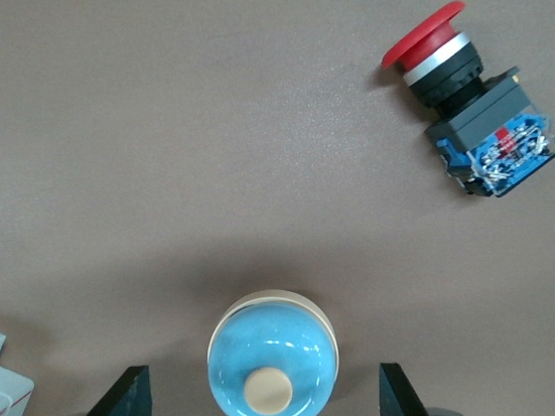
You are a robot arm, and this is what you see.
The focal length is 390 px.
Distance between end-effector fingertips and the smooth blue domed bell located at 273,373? Estimated at 0.008m.
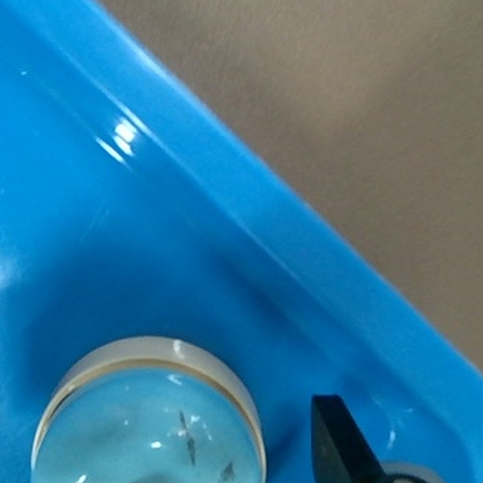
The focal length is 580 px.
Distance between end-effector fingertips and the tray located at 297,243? Estimated at 0.069m.
